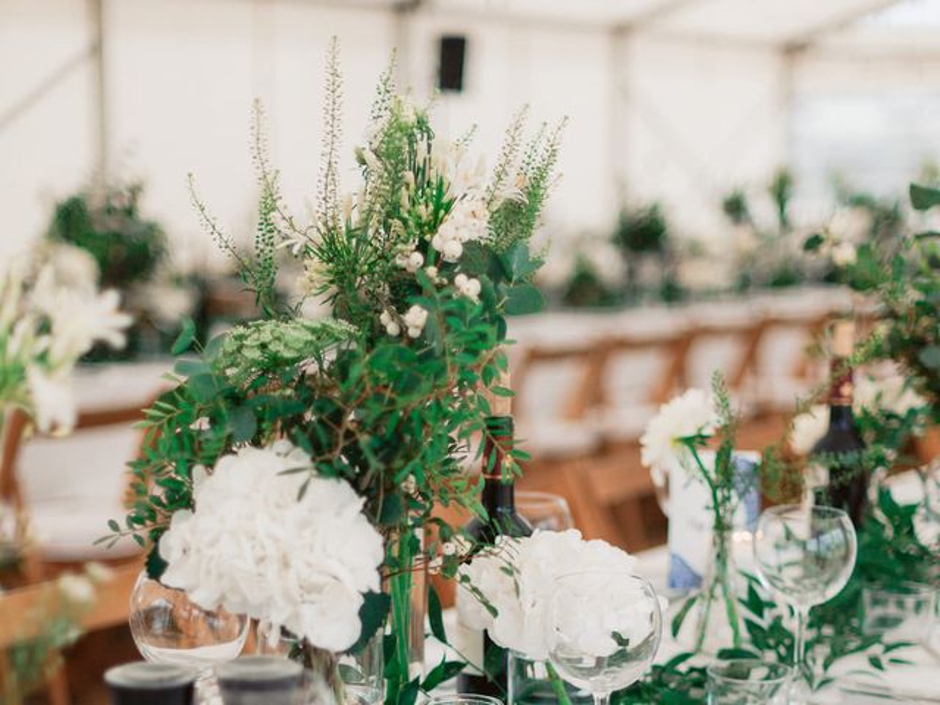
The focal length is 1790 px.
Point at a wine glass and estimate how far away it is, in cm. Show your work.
Pixel: (804, 564)
Opposite edges: (799, 702), (805, 505)
Apparent span = √((805 − 799)² + (702 − 505)²) = 197 px
Physical span ≈ 17.6 cm
Depth = focal length × physical span ÷ apparent span = 1790 × 17.6 ÷ 197 = 159.9 cm
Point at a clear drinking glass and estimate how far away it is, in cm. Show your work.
Pixel: (184, 630)
Opposite edges: (131, 601), (237, 657)
Apparent span = √((237 − 131)² + (657 − 601)²) = 120 px
Physical span ≈ 9.4 cm
Depth = focal length × physical span ÷ apparent span = 1790 × 9.4 ÷ 120 = 140.2 cm
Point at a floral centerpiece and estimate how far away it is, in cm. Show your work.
Pixel: (723, 500)
Opposite edges: (691, 391), (723, 644)
Apparent span = √((723 − 691)² + (644 − 391)²) = 255 px
Physical span ≈ 24.8 cm
Depth = focal length × physical span ÷ apparent span = 1790 × 24.8 ÷ 255 = 174.1 cm
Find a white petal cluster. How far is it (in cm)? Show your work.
Pixel: (275, 547)
Opposite edges: (178, 511), (378, 588)
Apparent span = √((378 − 178)² + (588 − 511)²) = 214 px
Physical span ≈ 14.6 cm
Depth = focal length × physical span ÷ apparent span = 1790 × 14.6 ÷ 214 = 122.1 cm
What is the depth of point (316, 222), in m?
1.376
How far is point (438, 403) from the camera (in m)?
1.303
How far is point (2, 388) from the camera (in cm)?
111.3
